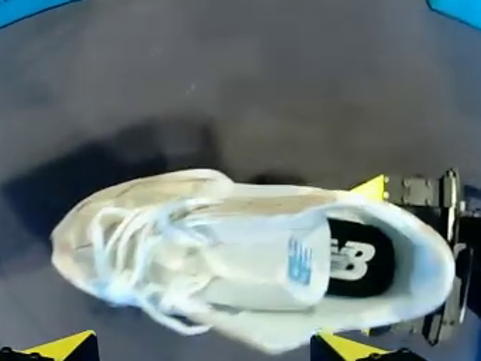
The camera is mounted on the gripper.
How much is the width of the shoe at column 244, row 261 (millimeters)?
91 millimetres.
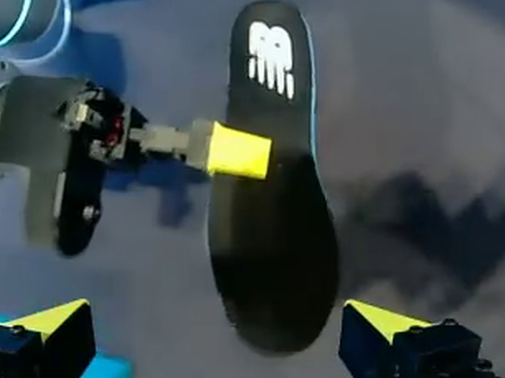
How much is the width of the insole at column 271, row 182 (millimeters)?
66 millimetres.
